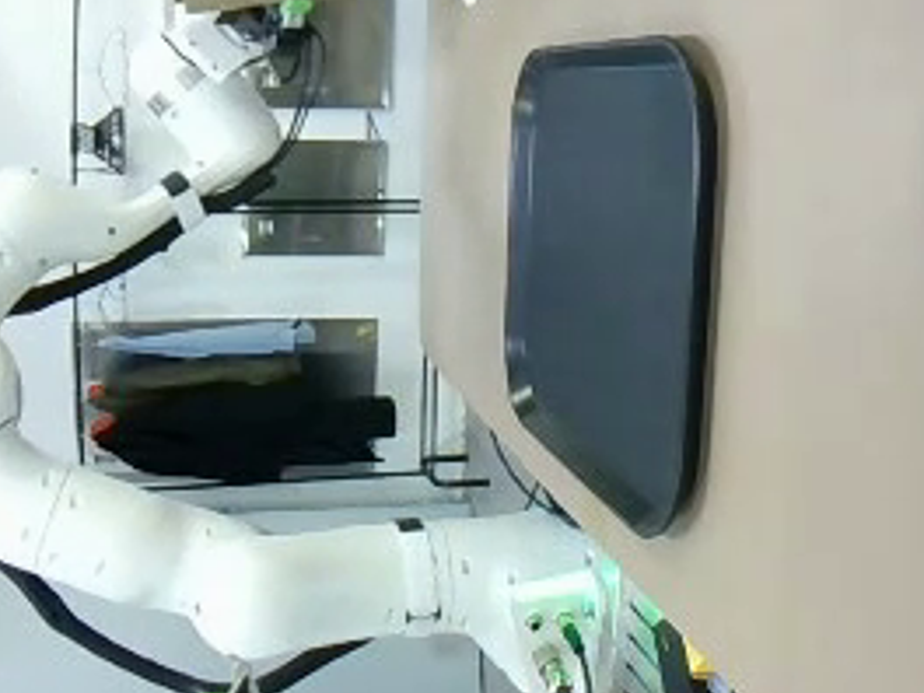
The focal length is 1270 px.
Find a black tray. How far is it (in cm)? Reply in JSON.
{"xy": [617, 138], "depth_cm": 71.8}
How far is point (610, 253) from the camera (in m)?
0.741
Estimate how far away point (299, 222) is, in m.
4.417
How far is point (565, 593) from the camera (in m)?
1.171
